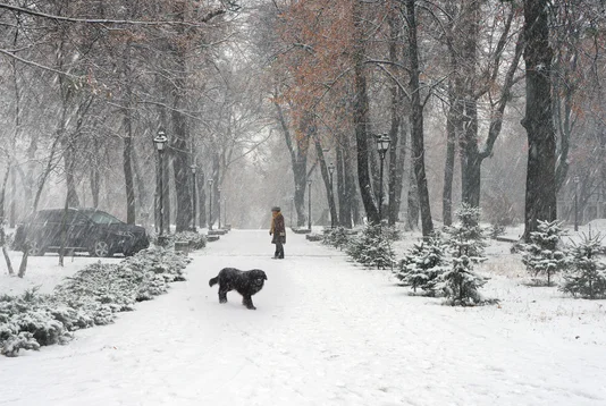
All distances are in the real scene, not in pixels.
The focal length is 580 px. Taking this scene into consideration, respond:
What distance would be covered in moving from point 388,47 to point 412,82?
5653 mm

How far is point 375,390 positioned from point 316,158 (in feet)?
127

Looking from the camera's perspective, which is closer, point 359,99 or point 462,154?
point 359,99

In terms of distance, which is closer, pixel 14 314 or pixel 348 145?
pixel 14 314

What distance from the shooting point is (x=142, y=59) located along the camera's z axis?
12882 mm

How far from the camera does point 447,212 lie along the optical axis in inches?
1176

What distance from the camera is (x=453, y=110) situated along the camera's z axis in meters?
21.4

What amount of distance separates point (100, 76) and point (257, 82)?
22081 millimetres

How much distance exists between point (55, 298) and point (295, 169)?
33.5 meters

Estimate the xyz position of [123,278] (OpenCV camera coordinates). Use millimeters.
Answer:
(-3588, 1506, 11744)

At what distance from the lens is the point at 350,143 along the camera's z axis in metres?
28.2

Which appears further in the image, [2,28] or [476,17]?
[476,17]

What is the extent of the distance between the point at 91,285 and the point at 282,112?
99.2 ft

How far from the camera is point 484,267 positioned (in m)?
15.5

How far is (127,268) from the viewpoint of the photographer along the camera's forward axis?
41.3 ft

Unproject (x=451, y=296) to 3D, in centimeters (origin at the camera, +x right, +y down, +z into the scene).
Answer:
(253, 160, 992)

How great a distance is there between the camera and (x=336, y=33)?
18.7m

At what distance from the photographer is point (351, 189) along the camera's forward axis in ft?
109

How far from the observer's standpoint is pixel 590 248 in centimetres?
993

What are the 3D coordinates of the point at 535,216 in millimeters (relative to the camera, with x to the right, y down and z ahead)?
(5994, 336, 14923)

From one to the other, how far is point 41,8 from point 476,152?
17.8m

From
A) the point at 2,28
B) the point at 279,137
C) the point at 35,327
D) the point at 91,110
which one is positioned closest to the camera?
the point at 35,327

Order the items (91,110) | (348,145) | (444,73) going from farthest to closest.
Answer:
(348,145) → (444,73) → (91,110)
